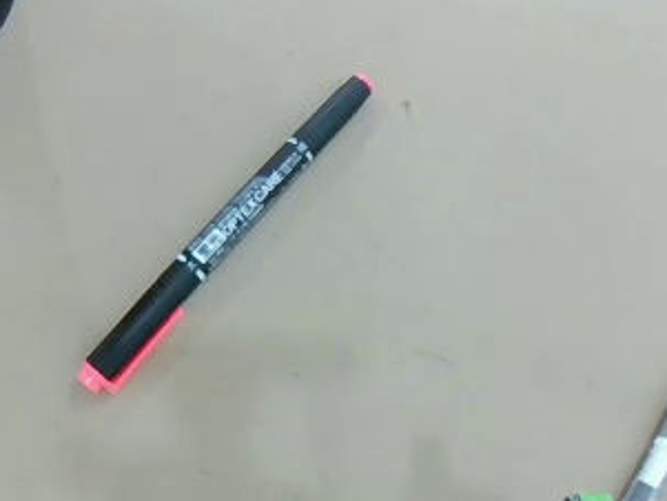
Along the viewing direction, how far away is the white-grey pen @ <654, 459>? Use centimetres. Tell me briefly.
About 25.1 cm from the camera.

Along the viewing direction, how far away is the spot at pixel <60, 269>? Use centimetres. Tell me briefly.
About 24.1 cm from the camera.

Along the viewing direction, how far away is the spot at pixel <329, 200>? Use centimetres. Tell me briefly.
About 25.9 cm from the camera.

